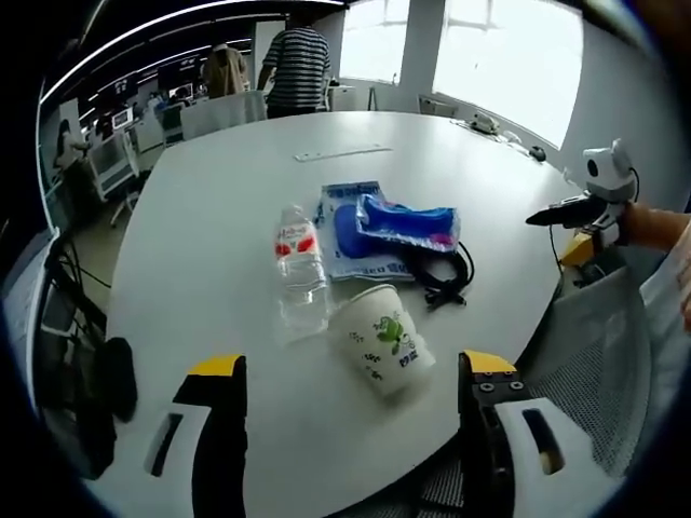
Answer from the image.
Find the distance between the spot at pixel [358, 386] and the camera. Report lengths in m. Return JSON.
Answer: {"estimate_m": 0.186}
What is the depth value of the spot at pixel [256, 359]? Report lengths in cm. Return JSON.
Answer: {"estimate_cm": 19.3}
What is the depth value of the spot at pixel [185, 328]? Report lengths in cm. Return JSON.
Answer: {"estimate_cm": 20.0}
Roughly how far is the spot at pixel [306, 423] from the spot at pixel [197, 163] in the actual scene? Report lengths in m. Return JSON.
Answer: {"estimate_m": 0.689}
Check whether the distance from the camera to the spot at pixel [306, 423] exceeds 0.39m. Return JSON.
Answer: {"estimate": false}
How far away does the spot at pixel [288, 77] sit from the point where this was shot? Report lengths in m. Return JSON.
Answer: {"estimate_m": 1.126}
